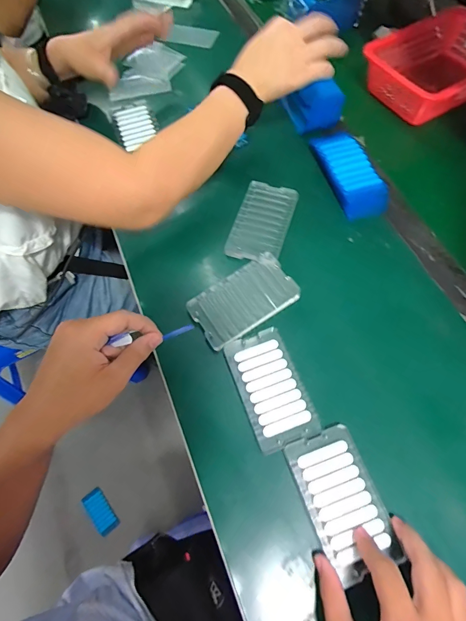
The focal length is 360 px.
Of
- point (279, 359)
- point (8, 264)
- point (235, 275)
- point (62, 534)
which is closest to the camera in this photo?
point (279, 359)

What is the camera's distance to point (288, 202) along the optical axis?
484 mm

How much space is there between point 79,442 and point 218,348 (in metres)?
0.811

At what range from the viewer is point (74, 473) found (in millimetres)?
1004

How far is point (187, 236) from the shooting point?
0.563 m

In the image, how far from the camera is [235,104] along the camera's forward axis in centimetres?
42.4

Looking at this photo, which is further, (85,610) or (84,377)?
(85,610)

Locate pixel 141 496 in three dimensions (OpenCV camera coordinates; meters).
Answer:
(-0.266, 0.538, 1.028)

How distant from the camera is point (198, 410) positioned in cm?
37.8

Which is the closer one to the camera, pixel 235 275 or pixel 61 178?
pixel 235 275

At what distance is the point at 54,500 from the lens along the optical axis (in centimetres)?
98.0

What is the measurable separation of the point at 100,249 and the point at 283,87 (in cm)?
45.2

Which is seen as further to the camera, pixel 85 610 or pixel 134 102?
pixel 134 102

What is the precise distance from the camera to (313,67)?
43.3 centimetres

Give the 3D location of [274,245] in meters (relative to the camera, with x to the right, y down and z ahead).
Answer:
(0.054, -0.083, 0.457)

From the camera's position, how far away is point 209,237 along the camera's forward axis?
601mm

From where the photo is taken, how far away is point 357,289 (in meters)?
0.431

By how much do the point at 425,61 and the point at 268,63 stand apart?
376 millimetres

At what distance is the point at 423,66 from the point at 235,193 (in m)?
0.409

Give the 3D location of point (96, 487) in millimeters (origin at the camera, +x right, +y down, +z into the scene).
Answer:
(-388, 504, 1014)

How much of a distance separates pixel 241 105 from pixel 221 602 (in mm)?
586

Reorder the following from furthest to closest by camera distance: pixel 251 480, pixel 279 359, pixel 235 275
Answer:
pixel 235 275, pixel 279 359, pixel 251 480

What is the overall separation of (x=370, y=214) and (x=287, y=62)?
8.45 inches
